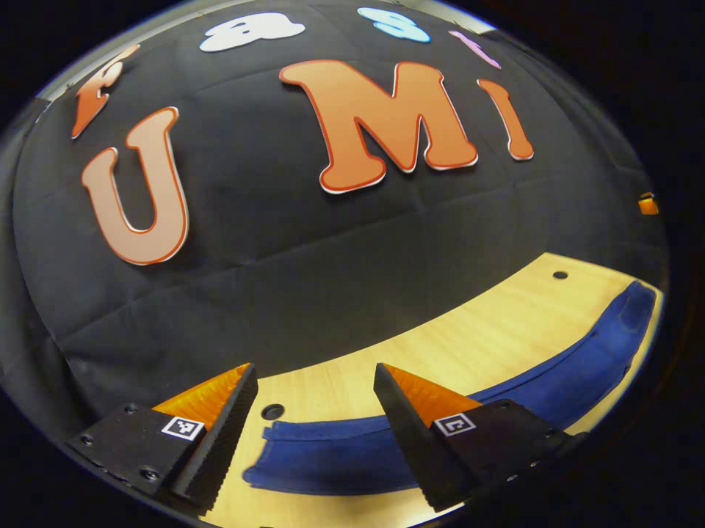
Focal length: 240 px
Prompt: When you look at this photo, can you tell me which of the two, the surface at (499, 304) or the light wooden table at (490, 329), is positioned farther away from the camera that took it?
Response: The surface at (499, 304).

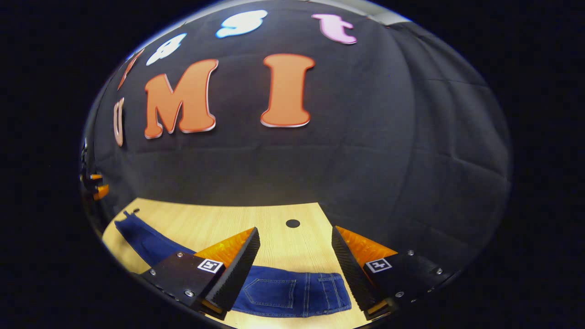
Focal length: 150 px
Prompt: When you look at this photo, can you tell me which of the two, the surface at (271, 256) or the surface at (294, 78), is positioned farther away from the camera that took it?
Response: The surface at (294, 78).

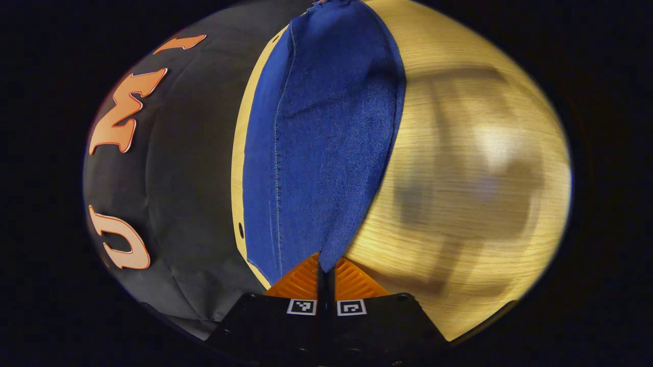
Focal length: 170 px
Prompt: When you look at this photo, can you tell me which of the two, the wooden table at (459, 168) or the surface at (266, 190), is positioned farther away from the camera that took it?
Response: The surface at (266, 190).

